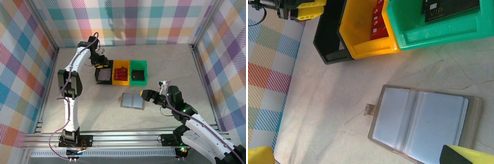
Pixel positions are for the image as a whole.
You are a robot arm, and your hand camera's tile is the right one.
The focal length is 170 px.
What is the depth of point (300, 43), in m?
0.754
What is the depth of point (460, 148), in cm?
8.4
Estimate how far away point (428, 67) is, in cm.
26.2
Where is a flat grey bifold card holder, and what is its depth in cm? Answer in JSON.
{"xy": [423, 127], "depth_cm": 23.4}
